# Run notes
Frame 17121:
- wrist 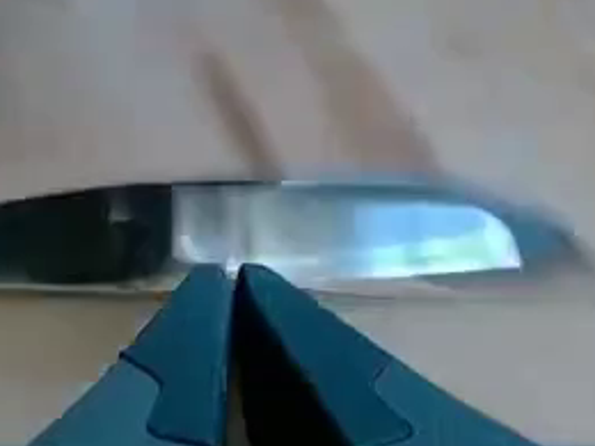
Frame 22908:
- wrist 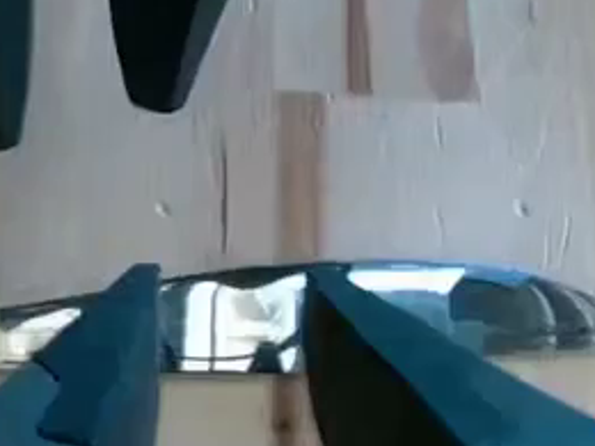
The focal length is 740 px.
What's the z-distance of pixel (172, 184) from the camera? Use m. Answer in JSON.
{"estimate_m": 0.143}
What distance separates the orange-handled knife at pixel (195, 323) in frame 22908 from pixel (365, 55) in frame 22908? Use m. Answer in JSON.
{"estimate_m": 0.069}
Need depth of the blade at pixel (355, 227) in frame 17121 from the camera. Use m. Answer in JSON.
{"estimate_m": 0.118}
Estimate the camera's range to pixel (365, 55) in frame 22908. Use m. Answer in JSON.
{"estimate_m": 0.161}
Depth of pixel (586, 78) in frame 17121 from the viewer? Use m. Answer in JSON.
{"estimate_m": 0.128}
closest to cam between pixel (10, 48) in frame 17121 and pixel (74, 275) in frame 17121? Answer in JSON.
{"estimate": "pixel (74, 275) in frame 17121"}
